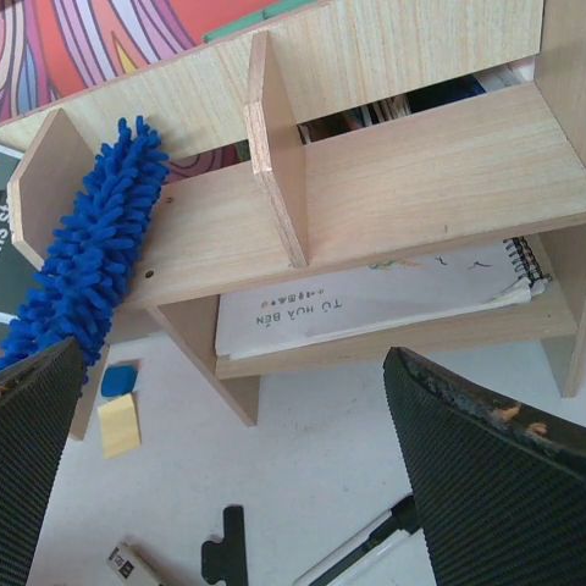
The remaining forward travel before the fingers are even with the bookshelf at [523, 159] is 0.201m.
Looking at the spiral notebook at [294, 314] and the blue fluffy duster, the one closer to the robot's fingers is the blue fluffy duster.
